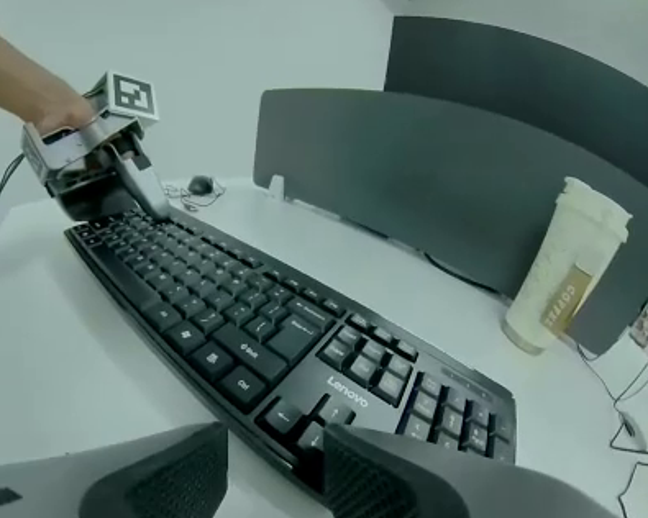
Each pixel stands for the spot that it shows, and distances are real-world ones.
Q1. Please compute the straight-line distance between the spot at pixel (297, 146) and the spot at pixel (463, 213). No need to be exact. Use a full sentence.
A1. The 3D distance between the spot at pixel (297, 146) and the spot at pixel (463, 213) comes to 360 millimeters.

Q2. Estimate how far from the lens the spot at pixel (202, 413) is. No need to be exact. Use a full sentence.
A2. The spot at pixel (202, 413) appears at a camera distance of 113 millimeters.

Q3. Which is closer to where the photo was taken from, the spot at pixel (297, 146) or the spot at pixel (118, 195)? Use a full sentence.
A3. Between the spot at pixel (297, 146) and the spot at pixel (118, 195), the lens is nearest to the spot at pixel (118, 195).

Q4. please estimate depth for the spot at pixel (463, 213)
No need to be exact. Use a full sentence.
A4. From the lens, the spot at pixel (463, 213) is about 380 millimeters away.

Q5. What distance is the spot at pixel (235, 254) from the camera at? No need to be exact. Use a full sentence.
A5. The spot at pixel (235, 254) lies at roughly 207 millimeters from the camera.

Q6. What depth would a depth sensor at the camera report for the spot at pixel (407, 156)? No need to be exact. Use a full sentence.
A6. In this image, the depth of the spot at pixel (407, 156) is roughly 409 millimeters.

